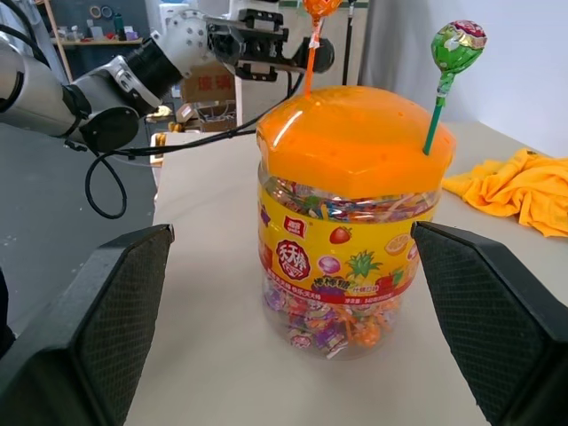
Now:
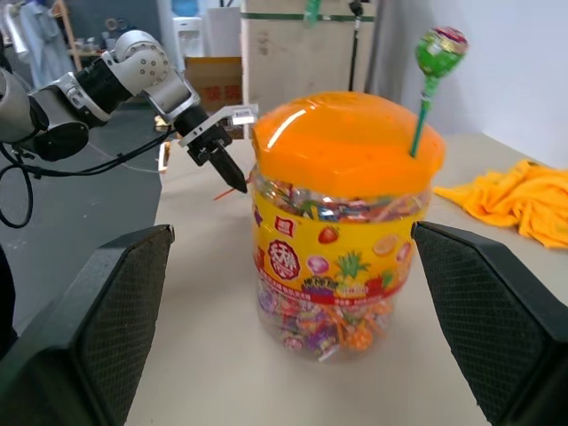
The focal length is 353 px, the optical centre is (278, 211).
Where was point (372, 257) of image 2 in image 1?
[384, 256]
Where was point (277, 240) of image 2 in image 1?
[286, 240]
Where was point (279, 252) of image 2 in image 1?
[288, 252]
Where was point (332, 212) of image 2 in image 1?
[341, 211]
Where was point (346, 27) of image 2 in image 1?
[340, 14]
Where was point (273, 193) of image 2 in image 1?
[280, 192]
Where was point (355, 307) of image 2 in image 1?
[365, 305]
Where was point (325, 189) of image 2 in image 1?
[338, 189]
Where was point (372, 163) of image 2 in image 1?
[385, 162]
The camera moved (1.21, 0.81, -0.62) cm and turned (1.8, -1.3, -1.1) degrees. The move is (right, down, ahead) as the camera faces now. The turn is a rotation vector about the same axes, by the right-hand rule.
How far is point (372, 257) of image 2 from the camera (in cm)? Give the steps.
Match in image 1: (384, 256)
Lens distortion: small
With the camera's turn undone = (384, 256) rotated by (-1.8, 1.3, 1.1) degrees = (392, 270)
Parallax in x = 392 − 372 = 20 px
Pixels from centre = 392 − 278 = 114 px
Depth = (focal length × move right − pixels from centre × move ahead) / parallax = (353 × 1.21 − 114 × (-0.62)) / 20 = (427.13 − (-70.68)) / 20 = 497.81 / 20 = 24.9 cm
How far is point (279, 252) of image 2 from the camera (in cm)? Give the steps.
Match in image 1: (288, 252)
Lens distortion: small
With the camera's turn undone = (288, 252) rotated by (-1.8, 1.3, 1.1) degrees = (295, 264)
Parallax in x = 295 − 279 = 16 px
Pixels from centre = 295 − 278 = 17 px
Depth = (focal length × move right − pixels from centre × move ahead) / parallax = (353 × 1.21 − 17 × (-0.62)) / 16 = (427.13 − (-10.54)) / 16 = 437.67 / 16 = 27.4 cm
